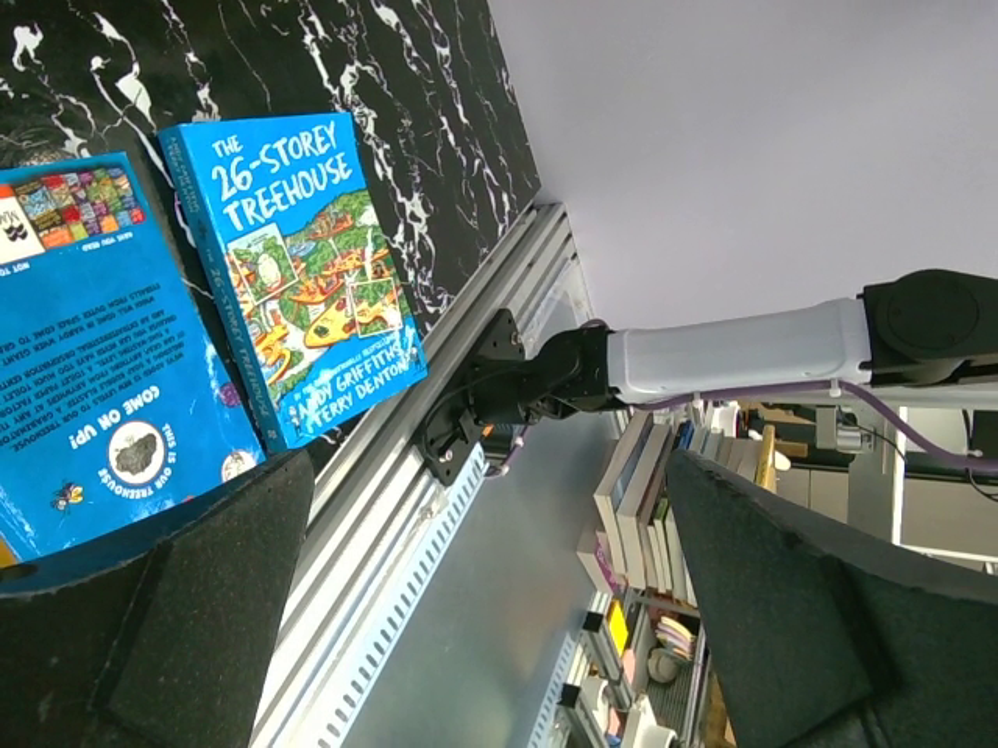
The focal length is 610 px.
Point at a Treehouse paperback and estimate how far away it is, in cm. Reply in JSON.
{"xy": [292, 245], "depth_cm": 38.2}
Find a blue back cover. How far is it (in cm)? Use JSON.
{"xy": [122, 416], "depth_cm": 27.7}
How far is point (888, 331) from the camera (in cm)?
40.8
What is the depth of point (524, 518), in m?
0.711
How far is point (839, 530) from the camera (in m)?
0.092
